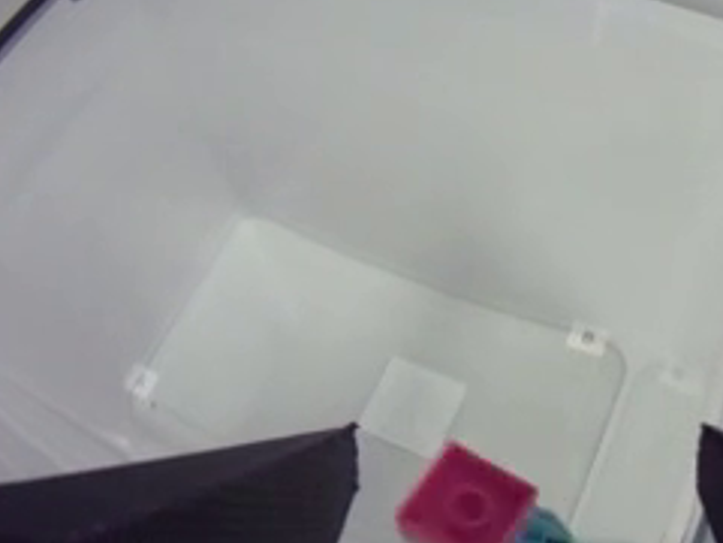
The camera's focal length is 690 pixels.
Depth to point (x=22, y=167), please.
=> about 25.7 cm
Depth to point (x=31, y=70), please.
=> about 24.6 cm
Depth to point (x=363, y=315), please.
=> about 35.0 cm
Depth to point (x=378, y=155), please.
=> about 29.0 cm
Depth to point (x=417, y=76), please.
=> about 24.1 cm
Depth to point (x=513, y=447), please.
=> about 29.9 cm
